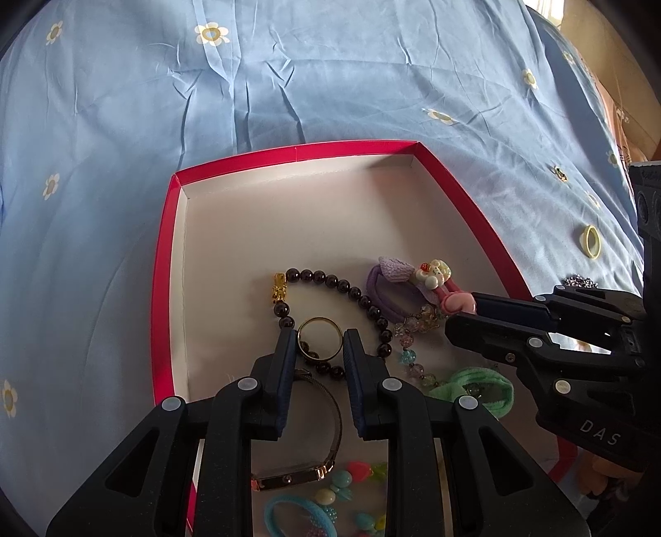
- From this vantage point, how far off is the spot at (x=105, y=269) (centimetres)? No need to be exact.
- Roughly 15 centimetres
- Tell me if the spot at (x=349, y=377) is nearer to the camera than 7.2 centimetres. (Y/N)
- N
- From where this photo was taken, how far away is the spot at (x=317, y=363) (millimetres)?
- Roughly 123 millimetres
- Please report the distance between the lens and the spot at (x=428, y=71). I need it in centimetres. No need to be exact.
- Roughly 28 centimetres
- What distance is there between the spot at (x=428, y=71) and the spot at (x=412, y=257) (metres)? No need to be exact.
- Roughly 0.34 metres
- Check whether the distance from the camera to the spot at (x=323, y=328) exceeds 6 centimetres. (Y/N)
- Y
